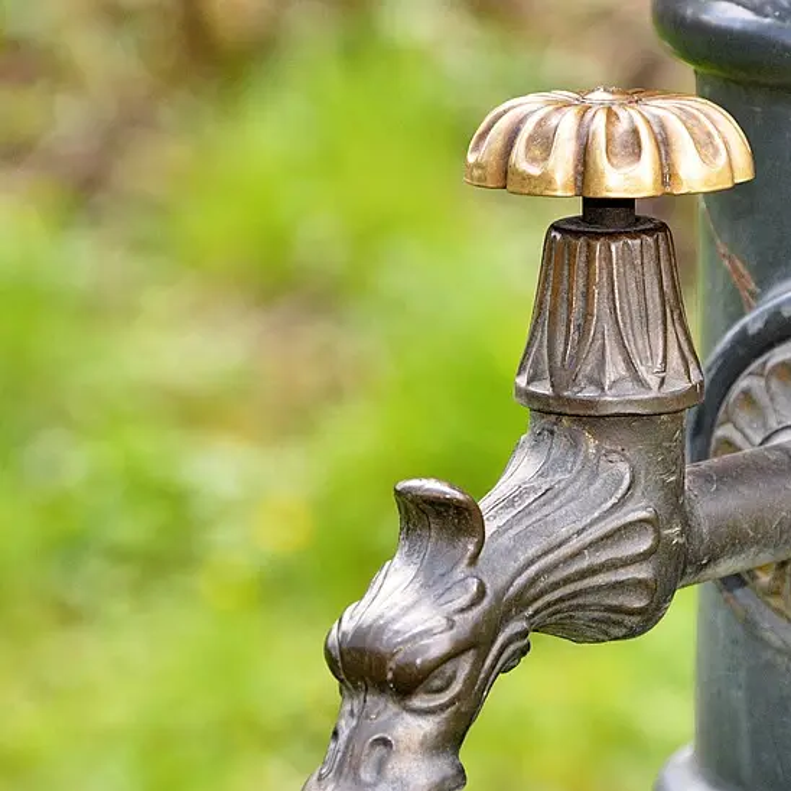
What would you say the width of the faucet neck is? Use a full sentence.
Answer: Edge to edge, the faucet neck spans 4.2 cm.
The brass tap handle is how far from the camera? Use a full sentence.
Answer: The range from the camera to the brass tap handle is 71.6 cm.
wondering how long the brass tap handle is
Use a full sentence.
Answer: Based on the photo, the length of the brass tap handle is estimated at 6.0 cm.
